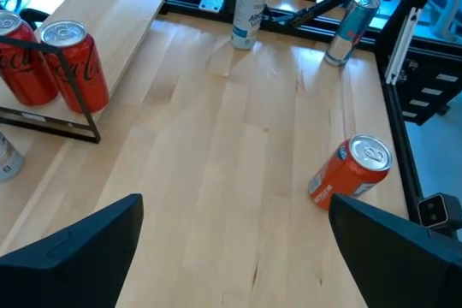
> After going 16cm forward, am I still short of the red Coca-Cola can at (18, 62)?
yep
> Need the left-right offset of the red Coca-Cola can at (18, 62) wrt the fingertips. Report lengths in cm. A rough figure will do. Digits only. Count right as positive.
-26
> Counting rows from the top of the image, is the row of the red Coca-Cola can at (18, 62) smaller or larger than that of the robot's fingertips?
smaller
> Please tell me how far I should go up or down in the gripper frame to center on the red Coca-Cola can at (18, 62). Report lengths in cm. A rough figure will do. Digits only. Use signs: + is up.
5
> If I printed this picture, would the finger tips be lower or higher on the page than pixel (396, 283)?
higher
